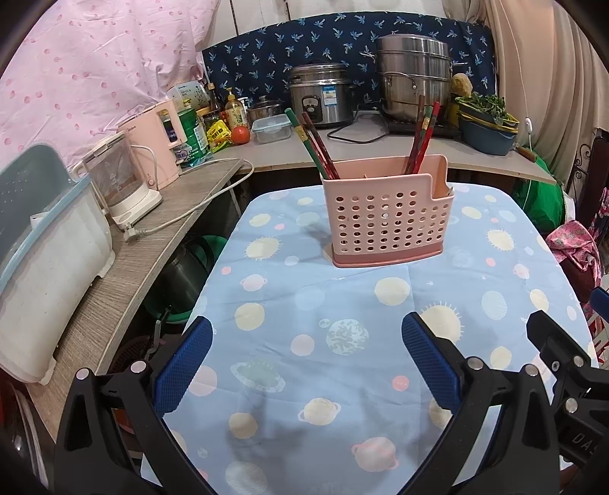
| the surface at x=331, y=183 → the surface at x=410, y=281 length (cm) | 17.9 |
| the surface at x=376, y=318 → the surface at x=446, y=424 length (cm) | 16.7 |
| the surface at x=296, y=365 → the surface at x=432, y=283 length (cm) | 21.8 |
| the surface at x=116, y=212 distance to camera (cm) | 45.0 |
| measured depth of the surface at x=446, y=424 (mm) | 161 |
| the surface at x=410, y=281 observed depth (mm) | 310 |
